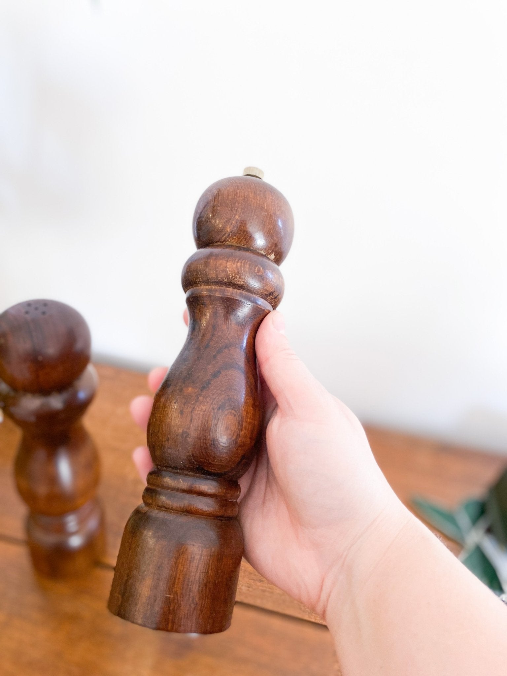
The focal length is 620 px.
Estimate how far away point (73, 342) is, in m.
0.30
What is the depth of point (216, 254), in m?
0.28
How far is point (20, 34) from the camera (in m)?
0.38
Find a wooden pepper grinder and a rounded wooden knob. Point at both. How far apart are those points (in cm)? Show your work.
Wooden pepper grinder: at (207, 417), depth ≈ 26.2 cm
Rounded wooden knob: at (245, 217), depth ≈ 28.1 cm
Gap across the image ≈ 9.0 cm
Depth gap = 28.1 - 26.2 = 1.9 cm
Total distance = √(gap across the image² + depth gap²) = √(9.0² + 1.9²) = 9.2 cm
